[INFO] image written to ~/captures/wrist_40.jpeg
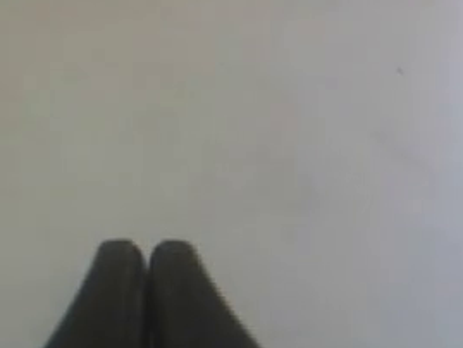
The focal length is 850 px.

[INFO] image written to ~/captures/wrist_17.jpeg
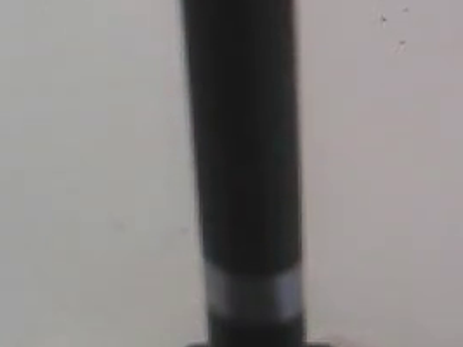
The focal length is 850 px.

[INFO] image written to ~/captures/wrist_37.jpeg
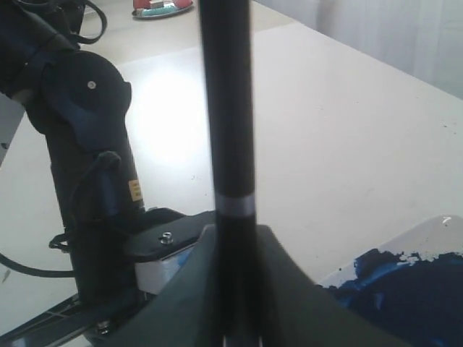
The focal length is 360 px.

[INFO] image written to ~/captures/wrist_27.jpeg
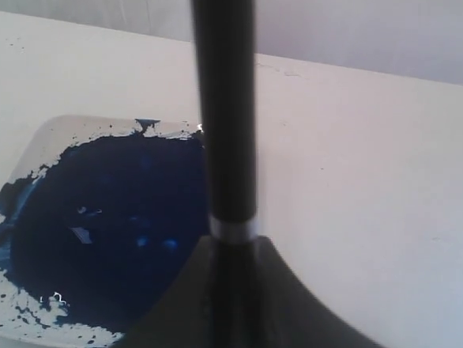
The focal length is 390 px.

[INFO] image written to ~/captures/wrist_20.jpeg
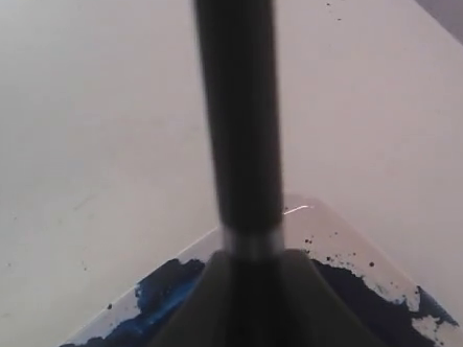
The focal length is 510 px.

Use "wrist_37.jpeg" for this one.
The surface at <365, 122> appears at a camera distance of 23 inches.
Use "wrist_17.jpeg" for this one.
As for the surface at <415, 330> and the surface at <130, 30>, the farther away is the surface at <130, 30>.
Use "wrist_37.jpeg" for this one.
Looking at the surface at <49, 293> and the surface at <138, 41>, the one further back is the surface at <138, 41>.
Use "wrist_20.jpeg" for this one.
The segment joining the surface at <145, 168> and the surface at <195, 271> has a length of 3 inches.
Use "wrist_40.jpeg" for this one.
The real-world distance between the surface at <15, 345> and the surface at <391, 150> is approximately 7 inches.
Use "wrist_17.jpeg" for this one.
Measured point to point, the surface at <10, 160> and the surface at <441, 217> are 8 inches apart.
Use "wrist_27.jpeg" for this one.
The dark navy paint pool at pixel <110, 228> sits 14 inches from the camera.
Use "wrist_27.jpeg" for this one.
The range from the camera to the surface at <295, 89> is 20 inches.
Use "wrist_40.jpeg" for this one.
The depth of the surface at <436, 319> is 13 inches.
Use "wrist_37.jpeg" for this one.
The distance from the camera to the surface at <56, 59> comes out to 10 inches.
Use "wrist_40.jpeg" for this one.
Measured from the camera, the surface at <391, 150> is 16 inches away.
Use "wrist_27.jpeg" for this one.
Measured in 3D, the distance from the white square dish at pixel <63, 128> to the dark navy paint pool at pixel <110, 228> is 6 inches.
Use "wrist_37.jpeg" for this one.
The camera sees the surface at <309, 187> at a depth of 19 inches.
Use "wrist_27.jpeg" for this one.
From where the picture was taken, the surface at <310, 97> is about 20 inches away.
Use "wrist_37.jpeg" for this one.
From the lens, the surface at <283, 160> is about 21 inches away.
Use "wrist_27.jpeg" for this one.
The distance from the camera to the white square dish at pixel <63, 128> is 18 inches.
